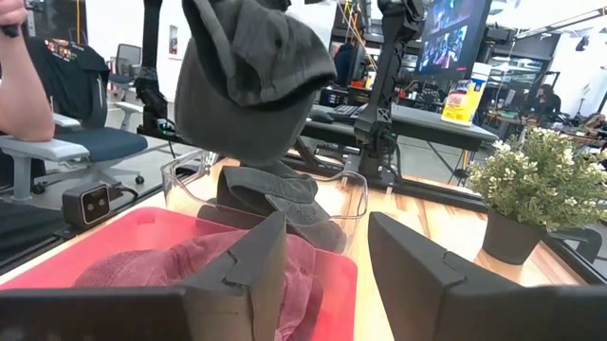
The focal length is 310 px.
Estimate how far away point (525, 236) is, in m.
0.475
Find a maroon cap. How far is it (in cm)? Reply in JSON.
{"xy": [153, 268], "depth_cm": 26.4}
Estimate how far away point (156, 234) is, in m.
0.357
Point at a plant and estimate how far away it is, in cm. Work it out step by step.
Pixel: (541, 181)
Edge pixels: (538, 129), (538, 227)
Apparent span = 227 − 129 = 98 px
Actual span ≈ 14.5 cm
Depth = focal length × actual span ÷ apparent span = 310 × 14.5 ÷ 98 = 45.9 cm
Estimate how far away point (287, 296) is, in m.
0.261
